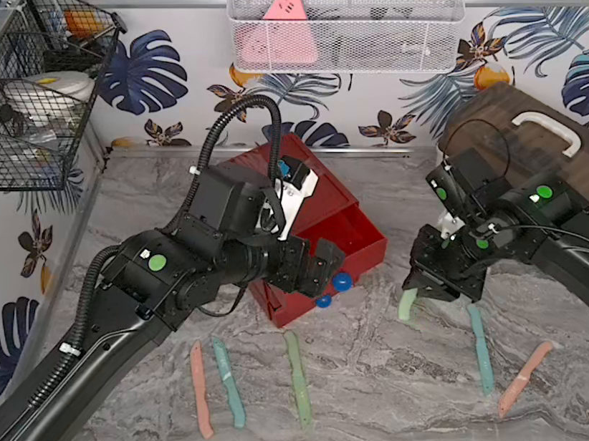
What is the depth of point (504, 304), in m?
0.99
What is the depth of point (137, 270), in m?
0.46
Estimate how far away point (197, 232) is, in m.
0.51
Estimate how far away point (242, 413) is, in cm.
86.4
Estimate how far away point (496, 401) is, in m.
0.88
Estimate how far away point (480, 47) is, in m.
1.07
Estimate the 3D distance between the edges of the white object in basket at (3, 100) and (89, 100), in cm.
12.9
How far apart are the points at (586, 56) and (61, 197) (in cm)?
112.3
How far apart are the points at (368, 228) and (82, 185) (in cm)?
72.7
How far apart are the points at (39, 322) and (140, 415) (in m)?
0.31
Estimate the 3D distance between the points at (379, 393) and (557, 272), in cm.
46.7
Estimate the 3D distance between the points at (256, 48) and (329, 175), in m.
0.26
